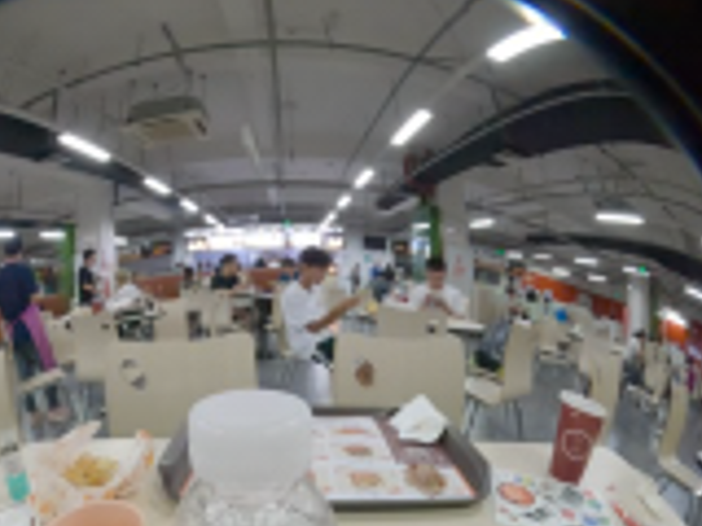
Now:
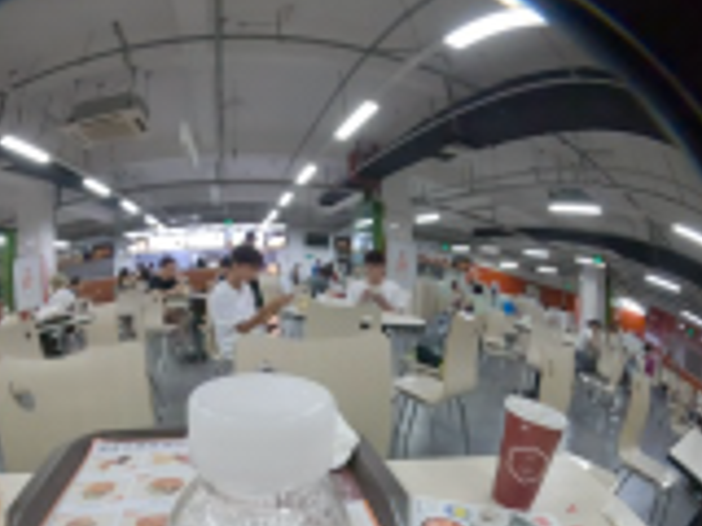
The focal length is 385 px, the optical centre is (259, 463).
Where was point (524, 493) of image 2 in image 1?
[574, 468]
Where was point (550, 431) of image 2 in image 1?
[594, 418]
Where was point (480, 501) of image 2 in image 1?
[540, 475]
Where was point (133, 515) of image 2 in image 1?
hidden
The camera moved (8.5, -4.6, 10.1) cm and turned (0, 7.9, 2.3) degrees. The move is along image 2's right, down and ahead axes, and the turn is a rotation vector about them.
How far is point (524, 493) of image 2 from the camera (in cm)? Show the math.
In image 1: (574, 468)
Lens distortion: too large to triangulate
Depth by eye ≈ 38.7 cm
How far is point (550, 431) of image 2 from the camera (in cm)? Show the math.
In image 1: (594, 418)
Lens distortion: too large to triangulate
Depth by eye ≈ 33.8 cm
